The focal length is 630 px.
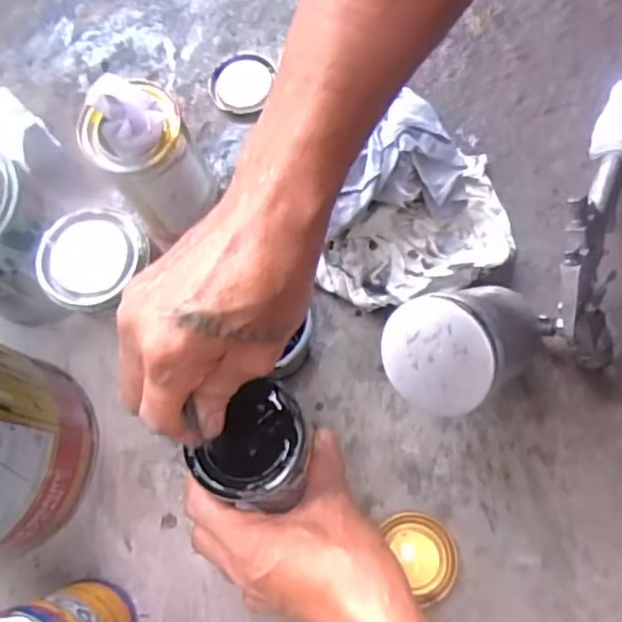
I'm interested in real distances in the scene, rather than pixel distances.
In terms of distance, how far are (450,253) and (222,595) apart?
0.326 m

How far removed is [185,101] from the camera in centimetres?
61.6

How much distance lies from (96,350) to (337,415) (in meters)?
0.213

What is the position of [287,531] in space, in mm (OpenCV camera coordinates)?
(-13, 128, 365)

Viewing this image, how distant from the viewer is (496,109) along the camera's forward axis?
0.586 m

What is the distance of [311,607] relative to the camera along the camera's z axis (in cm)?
35.2

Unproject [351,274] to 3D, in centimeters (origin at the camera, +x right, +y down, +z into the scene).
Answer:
(3.4, -3.0, 52.2)

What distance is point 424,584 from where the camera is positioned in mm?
454

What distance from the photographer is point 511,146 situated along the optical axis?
1.871 ft

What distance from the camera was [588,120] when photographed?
1.895 feet

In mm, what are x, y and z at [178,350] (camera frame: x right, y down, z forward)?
(-58, 17, 282)

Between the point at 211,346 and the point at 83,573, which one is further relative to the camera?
the point at 83,573

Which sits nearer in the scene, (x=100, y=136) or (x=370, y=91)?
(x=370, y=91)

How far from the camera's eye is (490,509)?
0.465m

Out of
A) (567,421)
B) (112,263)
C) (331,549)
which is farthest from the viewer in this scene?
(567,421)

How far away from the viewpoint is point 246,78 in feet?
1.976

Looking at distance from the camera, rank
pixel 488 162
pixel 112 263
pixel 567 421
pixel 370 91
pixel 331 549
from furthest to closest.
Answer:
pixel 488 162 > pixel 567 421 > pixel 112 263 > pixel 331 549 > pixel 370 91

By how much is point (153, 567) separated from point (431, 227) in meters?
0.352

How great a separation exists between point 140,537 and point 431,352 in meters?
0.278

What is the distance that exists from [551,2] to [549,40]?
0.137ft

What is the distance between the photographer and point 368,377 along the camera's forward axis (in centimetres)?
52.8

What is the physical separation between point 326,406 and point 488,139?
0.284 metres
